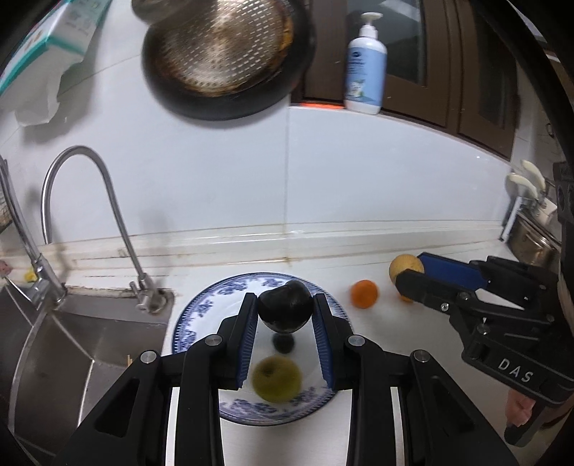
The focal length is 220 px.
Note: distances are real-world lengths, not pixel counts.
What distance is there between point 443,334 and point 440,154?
31.0cm

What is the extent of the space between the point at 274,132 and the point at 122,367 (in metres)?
0.38

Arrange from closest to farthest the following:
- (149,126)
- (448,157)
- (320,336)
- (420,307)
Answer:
(320,336), (149,126), (420,307), (448,157)

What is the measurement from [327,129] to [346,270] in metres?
0.22

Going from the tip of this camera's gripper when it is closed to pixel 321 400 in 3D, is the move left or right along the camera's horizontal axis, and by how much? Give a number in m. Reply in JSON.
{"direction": "right", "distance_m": 0.036}

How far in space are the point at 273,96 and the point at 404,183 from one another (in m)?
0.26

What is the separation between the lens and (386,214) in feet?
1.21

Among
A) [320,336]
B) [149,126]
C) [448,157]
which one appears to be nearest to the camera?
[320,336]

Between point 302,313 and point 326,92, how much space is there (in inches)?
13.52

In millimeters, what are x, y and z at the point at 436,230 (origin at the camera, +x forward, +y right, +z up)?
(392, 328, 27)

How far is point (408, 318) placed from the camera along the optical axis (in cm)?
26.7

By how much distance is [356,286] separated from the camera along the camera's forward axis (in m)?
0.28

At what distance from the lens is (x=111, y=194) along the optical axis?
0.19 metres

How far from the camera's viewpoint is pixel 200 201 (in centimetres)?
30.9

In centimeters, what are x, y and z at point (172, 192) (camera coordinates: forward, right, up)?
(29.2, -16.7, 7.6)

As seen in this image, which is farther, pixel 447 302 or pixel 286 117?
pixel 286 117

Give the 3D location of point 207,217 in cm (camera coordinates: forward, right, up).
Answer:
(32.6, -11.9, 4.0)

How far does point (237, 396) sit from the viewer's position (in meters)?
0.18

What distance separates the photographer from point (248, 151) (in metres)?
0.28

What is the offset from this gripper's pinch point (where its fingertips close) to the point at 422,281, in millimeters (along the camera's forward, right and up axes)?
(-19, 82, 12)

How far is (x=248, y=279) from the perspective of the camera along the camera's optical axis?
315mm

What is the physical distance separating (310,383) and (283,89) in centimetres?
33.3

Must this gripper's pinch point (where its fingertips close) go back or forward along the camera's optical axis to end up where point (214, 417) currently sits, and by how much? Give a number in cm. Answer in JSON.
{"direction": "back", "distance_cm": 8.5}

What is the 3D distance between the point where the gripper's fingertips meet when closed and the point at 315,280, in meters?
0.21

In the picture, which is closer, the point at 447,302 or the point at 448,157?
the point at 447,302

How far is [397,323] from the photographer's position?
26.1cm

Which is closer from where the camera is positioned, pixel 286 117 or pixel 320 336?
pixel 320 336
